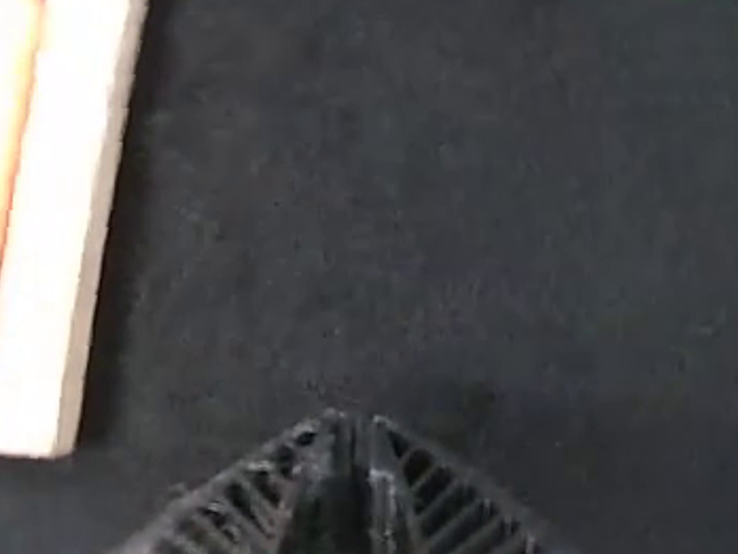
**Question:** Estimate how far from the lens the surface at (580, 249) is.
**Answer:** About 15.2 cm

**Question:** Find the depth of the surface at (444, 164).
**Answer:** About 15.5 cm

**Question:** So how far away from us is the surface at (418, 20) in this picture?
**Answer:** About 15.8 cm

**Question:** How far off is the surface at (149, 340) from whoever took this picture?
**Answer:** About 15.5 cm

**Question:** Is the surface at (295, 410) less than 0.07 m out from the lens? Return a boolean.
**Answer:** False

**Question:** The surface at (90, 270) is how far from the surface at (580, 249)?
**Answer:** About 7.8 cm

